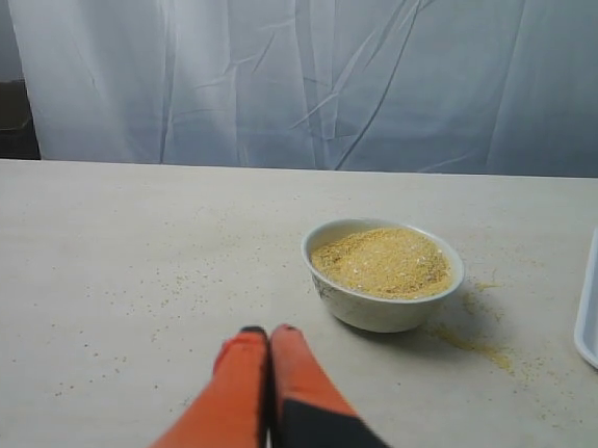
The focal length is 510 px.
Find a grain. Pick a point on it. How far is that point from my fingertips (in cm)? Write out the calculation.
Where the fingertips would meet: pixel (272, 362), depth ≈ 12.0 cm
Grain: pixel (386, 262), depth ≈ 41.4 cm
Ahead = object depth - fingertip depth = 41.4 - 12.0 = 29.4 cm
Right of the fingertips ≈ 9.6 cm
Down from the fingertips ≈ -0.2 cm
Distance = √(ahead² + right² + down²) = √(29.4² + 9.6² + (-0.2)²) = 30.9 cm
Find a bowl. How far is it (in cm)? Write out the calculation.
Position in the image: (367, 312)
Opposite edges: (312, 275), (463, 275)
Span in the image = 463 - 312 = 151 px
Physical span ≈ 11.4 cm
Distance from the camera = focal length · physical span / span in the image = 510 · 11.4 / 151 = 38.5 cm
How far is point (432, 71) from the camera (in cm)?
74.5
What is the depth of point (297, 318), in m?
0.419
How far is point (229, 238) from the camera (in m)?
0.527
